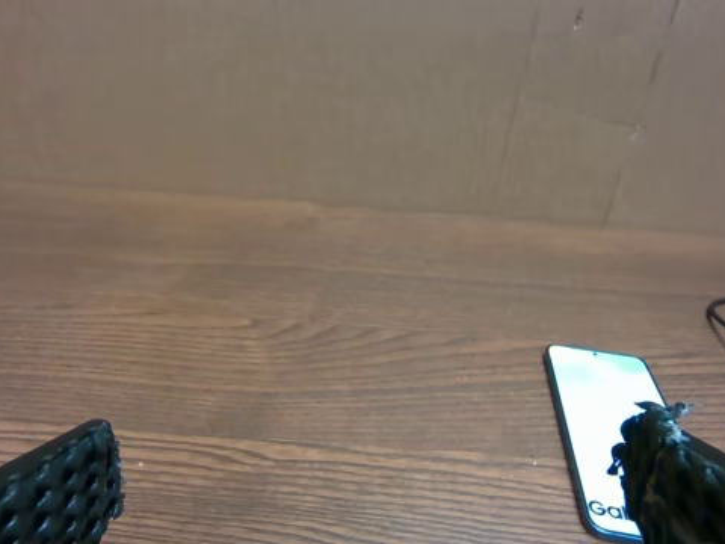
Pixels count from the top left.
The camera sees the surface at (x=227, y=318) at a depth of 404 mm.
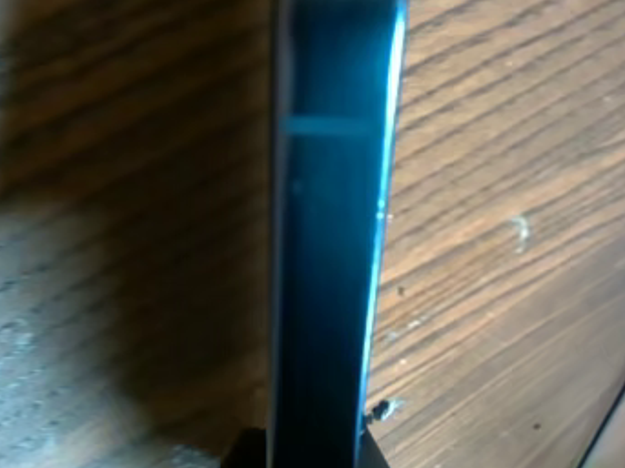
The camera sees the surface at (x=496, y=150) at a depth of 170 mm.
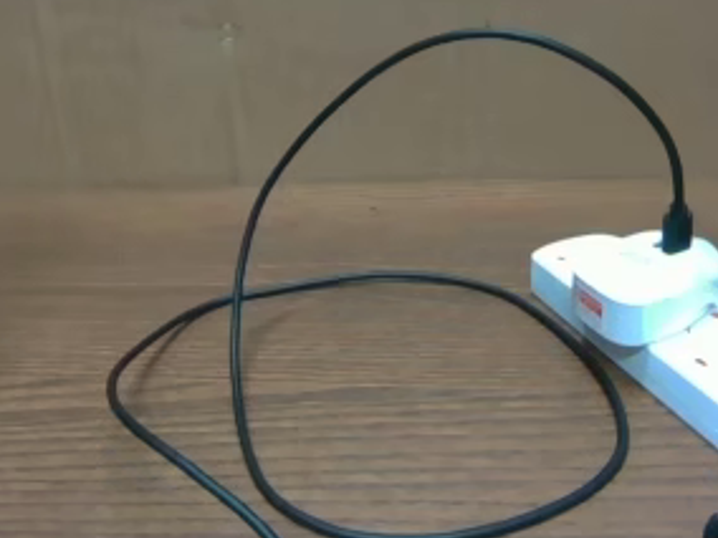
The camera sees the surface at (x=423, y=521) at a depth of 340 mm.
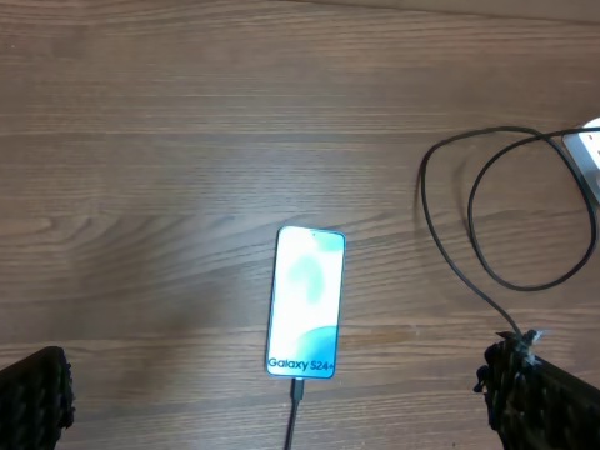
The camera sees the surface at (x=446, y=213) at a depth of 504 mm.
